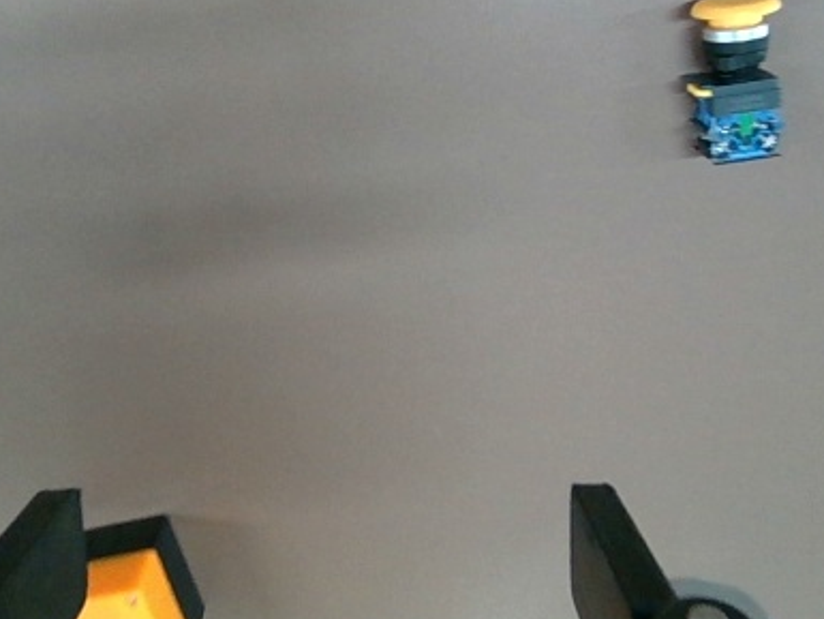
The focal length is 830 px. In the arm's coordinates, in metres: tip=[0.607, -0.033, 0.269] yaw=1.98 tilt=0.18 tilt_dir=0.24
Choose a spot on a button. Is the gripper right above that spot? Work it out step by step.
Button: at (733, 67)
Going straight down, the gripper lands at: (371, 157)
Error right in the image ≈ 0.173 m
Error up in the image ≈ 0.049 m
Image right, in the arm's axes = (cos(yaw), sin(yaw)) = (cos(1.98), sin(1.98)) = (-0.398, 0.917)
Image up, in the arm's axes = (-sin(yaw), cos(yaw)) = (-0.917, -0.398)
Move = error right × image right + error up × image up = 0.173 × (-0.398, 0.917) + 0.049 × (-0.917, -0.398) = (-0.114, 0.139) m
Goal = tip + move = (0.607, -0.033) + (-0.114, 0.139) = (0.493, 0.106) m
Length of the move = √((-0.114)² + 0.139²) = 0.180 m
Lined up (within 0.02 m)? 0.180 ≥ 0.02, so no
